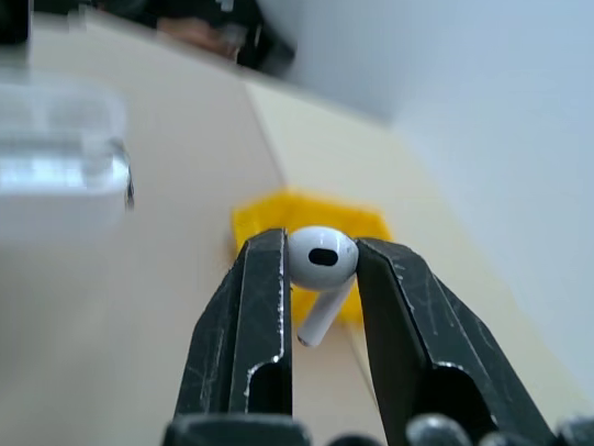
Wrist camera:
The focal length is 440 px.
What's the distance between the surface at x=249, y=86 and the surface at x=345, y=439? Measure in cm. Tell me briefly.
roughly 74.2 centimetres
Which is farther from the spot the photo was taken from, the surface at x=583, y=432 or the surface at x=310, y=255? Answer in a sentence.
The surface at x=310, y=255 is the farther one.
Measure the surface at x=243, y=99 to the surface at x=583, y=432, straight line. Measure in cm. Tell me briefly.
69.0 centimetres or so.
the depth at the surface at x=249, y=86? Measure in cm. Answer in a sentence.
Its depth is about 74.0 centimetres.
